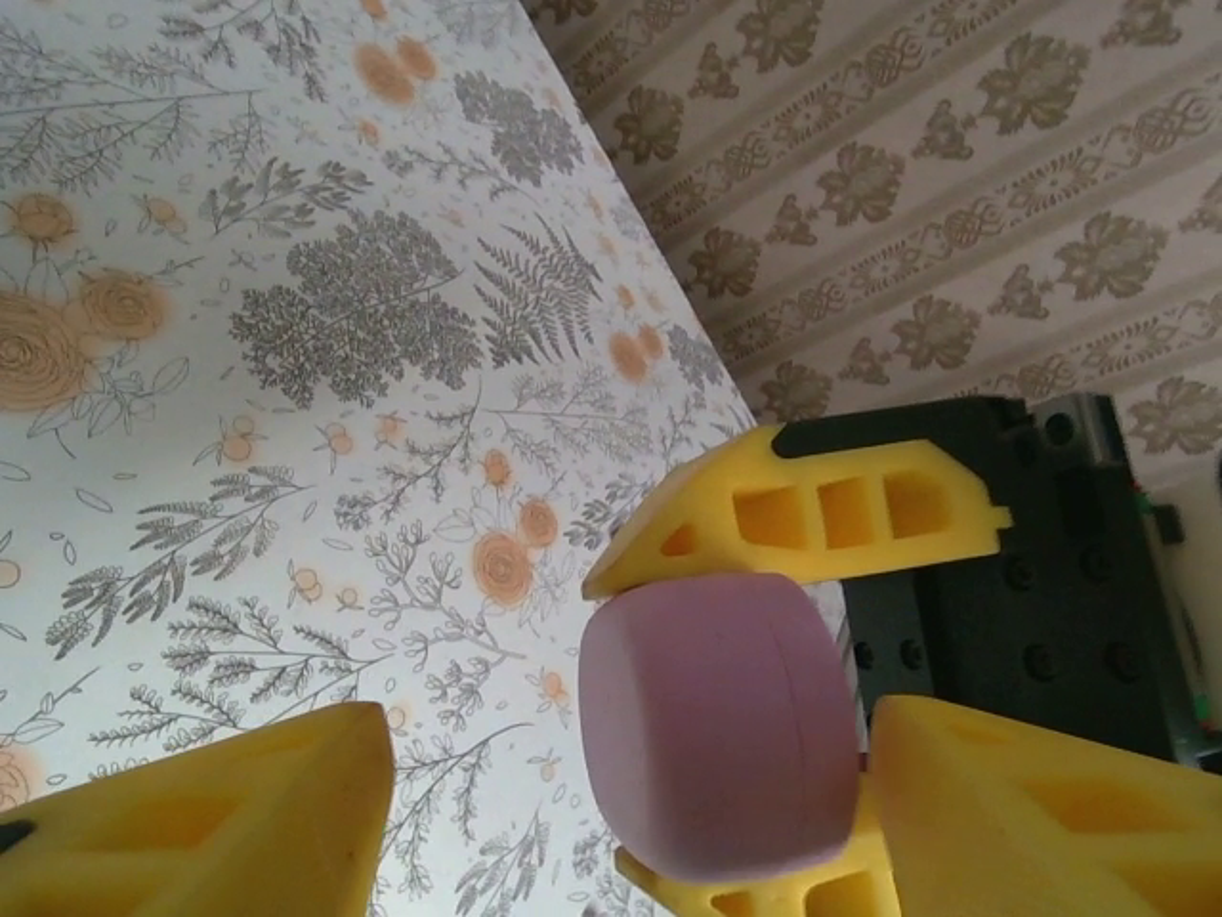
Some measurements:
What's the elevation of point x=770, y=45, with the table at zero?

About 0.144 m.

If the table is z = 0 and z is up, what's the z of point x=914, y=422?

About 0.255 m.

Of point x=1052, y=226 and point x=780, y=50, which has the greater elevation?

Point x=1052, y=226.

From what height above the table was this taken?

About 0.289 m.

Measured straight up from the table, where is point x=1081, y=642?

About 0.264 m.

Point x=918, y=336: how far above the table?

About 0.144 m.

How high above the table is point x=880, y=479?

About 0.249 m.

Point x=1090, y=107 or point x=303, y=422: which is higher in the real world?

Point x=1090, y=107.

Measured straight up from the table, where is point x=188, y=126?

About 0.000 m.

